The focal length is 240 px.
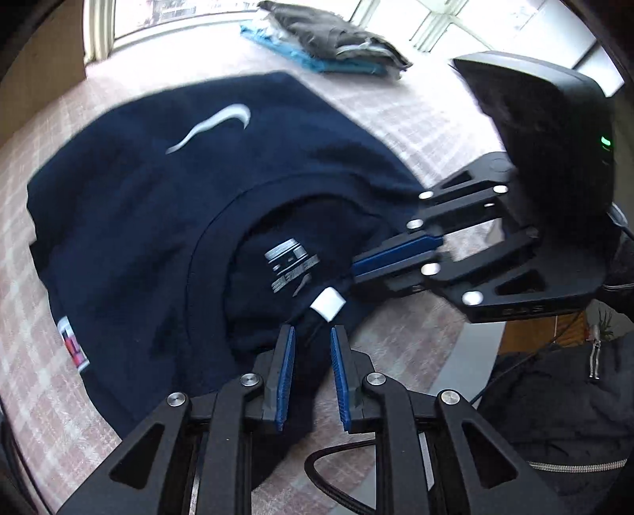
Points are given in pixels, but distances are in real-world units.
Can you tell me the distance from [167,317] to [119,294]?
0.031 m

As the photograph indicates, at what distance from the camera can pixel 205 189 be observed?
5.07 inches

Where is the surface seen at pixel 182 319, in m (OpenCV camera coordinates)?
(-0.065, 0.025, 0.106)

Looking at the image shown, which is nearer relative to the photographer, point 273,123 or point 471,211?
point 471,211

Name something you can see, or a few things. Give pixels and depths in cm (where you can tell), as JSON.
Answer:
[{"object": "navy T-shirt", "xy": [159, 198], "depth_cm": 11.8}, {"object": "dark jacket", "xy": [563, 416]}]

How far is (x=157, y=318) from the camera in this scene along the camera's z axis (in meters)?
0.103

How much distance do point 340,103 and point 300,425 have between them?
0.298 m

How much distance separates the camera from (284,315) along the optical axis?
4.86 inches

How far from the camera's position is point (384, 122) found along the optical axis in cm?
24.1

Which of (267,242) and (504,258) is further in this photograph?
(267,242)

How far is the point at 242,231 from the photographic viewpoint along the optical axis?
0.121 metres

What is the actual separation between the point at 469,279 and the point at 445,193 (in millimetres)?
58

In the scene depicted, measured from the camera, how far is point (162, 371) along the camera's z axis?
96 mm

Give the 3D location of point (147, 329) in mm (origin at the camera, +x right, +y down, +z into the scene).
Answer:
(-84, 31, 100)

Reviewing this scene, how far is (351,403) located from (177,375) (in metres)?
0.084

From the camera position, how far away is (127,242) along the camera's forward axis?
0.346ft

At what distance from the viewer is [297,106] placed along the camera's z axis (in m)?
0.175
